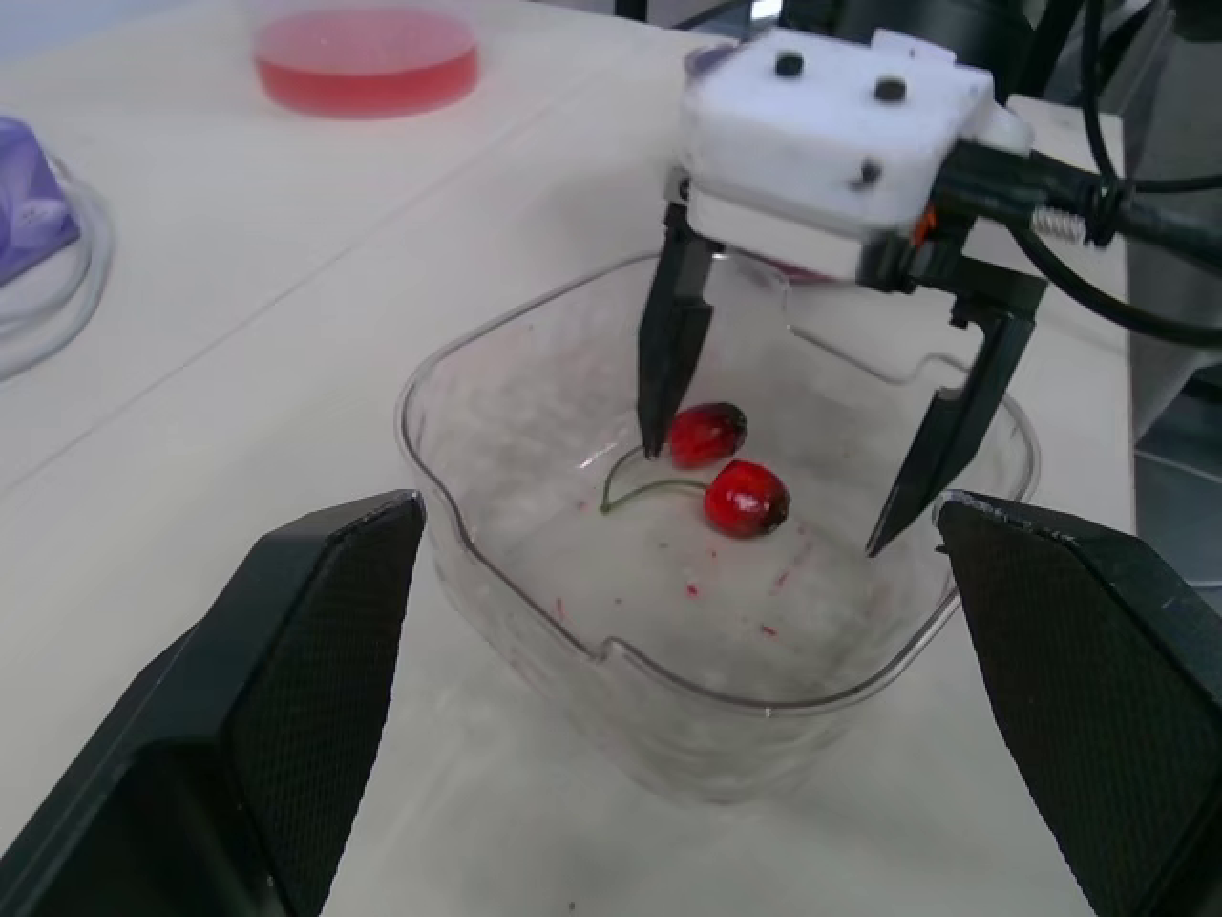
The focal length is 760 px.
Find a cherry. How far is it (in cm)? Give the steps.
Pixel: (707, 430)
Edge pixels: (668, 440), (746, 429)
Apparent size = √((746 - 668)² + (440 - 429)²) = 79 px
Real size ≈ 3.0 cm
Depth = focal length × real size / apparent size = 760 × 3.0 / 79 = 28.9 cm
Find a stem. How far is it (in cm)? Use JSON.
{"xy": [673, 482], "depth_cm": 28.5}
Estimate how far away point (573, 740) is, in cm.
21.3
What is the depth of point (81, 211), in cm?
41.0
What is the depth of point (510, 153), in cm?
48.4
